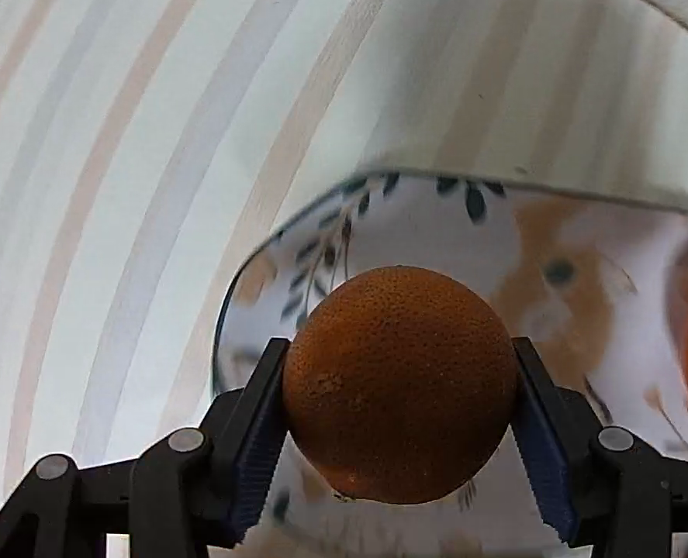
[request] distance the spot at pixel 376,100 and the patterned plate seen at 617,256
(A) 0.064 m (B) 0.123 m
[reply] B
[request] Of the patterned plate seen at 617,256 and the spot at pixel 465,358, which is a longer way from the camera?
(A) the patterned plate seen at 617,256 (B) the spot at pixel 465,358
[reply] A
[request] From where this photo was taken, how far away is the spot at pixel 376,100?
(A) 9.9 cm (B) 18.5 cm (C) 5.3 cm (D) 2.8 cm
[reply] B
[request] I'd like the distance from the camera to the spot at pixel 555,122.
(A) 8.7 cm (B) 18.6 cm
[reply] B
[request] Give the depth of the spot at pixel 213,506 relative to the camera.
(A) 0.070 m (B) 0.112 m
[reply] A
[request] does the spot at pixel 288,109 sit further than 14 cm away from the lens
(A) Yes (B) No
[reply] A
